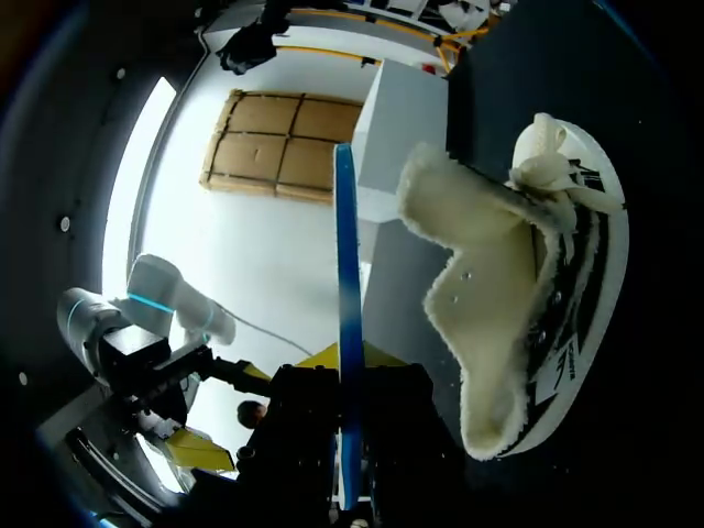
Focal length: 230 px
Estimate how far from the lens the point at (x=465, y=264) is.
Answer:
0.14 m
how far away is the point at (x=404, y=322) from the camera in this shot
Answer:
0.42 m
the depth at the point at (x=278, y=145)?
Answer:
1.35 m
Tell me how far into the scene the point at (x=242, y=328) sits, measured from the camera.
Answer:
1.49 m
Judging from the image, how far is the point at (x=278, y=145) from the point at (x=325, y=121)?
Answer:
0.35 m
